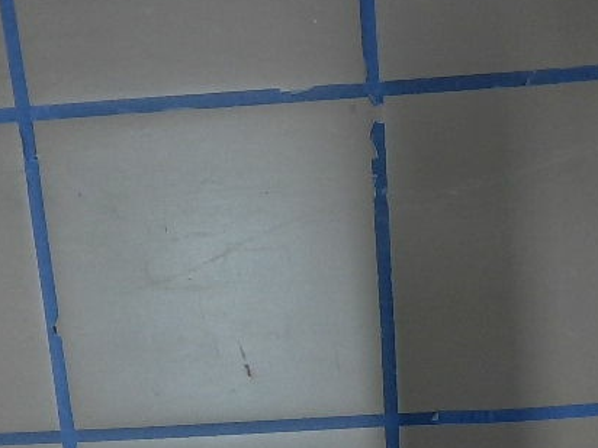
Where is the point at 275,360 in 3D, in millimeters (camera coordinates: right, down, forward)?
(-17, 99, 488)

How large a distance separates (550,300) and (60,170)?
35.5 centimetres

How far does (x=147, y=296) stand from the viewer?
0.485 metres

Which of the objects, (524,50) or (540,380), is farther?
(540,380)

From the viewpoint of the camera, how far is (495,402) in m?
0.484

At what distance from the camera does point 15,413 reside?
506 mm

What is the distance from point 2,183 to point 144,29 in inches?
5.78

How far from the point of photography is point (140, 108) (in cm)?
46.3

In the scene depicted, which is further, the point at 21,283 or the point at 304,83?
the point at 21,283

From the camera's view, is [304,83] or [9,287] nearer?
[304,83]

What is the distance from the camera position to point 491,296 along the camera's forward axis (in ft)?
1.546

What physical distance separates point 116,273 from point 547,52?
0.332m

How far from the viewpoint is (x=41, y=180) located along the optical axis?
475mm

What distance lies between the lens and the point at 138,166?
46.9 cm

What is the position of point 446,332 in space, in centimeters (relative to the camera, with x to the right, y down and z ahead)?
(10.5, 7.8, 47.7)

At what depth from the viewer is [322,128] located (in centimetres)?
45.8

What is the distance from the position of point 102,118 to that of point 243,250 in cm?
13.1

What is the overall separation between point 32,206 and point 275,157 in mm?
174

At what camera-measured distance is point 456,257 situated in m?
0.468

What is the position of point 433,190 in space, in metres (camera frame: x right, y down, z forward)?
(0.092, -0.023, 0.461)

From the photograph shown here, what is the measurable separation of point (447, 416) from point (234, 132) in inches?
10.09
